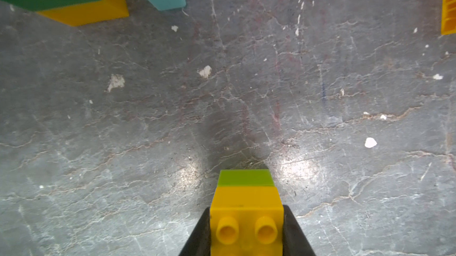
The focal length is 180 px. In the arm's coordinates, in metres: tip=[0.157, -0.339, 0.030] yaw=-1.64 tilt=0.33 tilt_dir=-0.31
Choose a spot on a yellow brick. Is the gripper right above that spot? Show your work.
Yellow brick: pixel (246, 231)
Going straight down, the gripper lands at: (247, 219)
Offset right in the image: about -0.003 m
Offset up in the image: about 0.010 m, ignoring height (the point only appears below the landing spot because of the viewpoint)
Image right, in the arm's axes = (cos(yaw), sin(yaw)) = (cos(-1.64), sin(-1.64)) = (-0.069, -0.998)
Image up, in the arm's axes = (-sin(yaw), cos(yaw)) = (0.998, -0.069)
Move = offset right * image right + offset up * image up = -0.003 * (-0.069, -0.998) + 0.010 * (0.998, -0.069) = (0.010, 0.002) m
Target = tip + move = (0.157, -0.339) + (0.010, 0.002) = (0.167, -0.337) m
Length of the move = sqrt(0.010^2 + 0.002^2) = 0.010 m
Lined up (within 0.02 m)? 0.010 < 0.02, so yes
